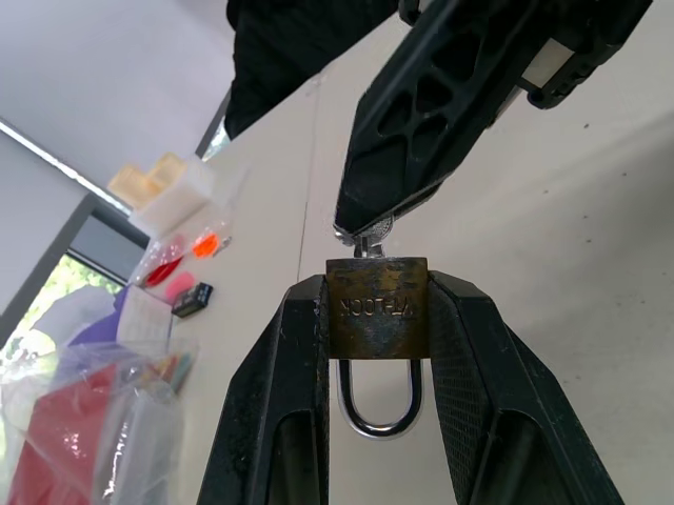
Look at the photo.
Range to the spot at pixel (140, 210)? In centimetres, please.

Approx. 69.0 centimetres

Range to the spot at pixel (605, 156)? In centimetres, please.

Approx. 21.9 centimetres

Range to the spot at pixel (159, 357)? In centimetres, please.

Approx. 37.2 centimetres

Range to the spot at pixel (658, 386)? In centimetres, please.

Approx. 14.7 centimetres

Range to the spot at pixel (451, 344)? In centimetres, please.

Approx. 7.5 centimetres

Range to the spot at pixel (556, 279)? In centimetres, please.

Approx. 19.6 centimetres

